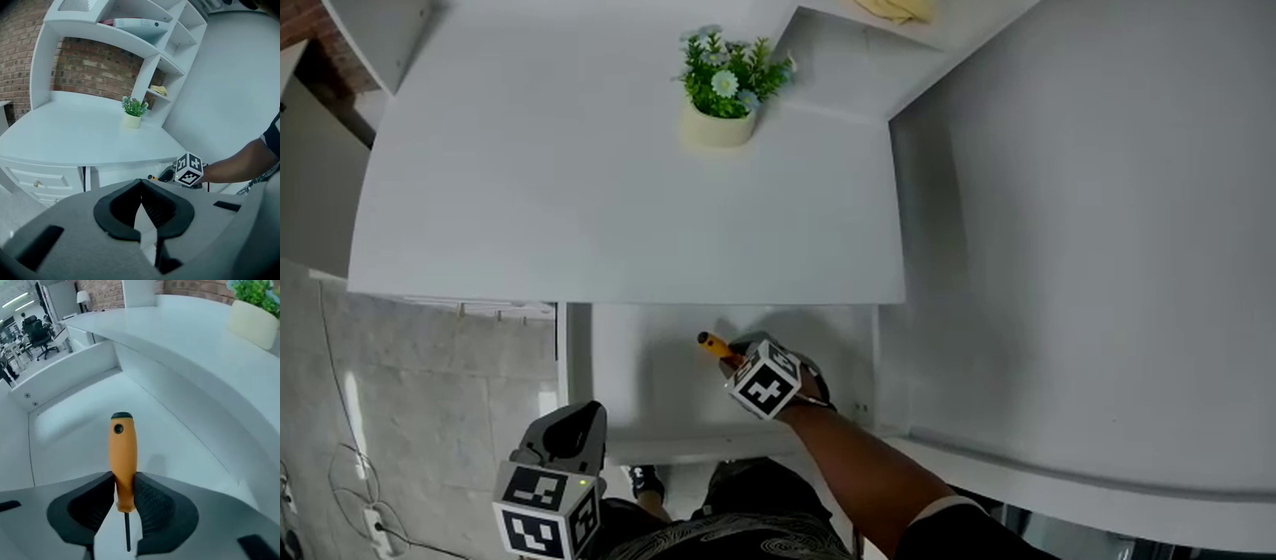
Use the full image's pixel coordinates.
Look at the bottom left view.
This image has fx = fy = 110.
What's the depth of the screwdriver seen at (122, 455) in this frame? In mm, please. 104 mm
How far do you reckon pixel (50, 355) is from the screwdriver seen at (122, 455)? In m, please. 3.686 m
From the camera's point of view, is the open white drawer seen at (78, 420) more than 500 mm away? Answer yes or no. No
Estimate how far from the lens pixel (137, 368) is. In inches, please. 8.6 in
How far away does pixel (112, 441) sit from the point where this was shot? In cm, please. 10.5 cm
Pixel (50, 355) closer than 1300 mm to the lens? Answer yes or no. No
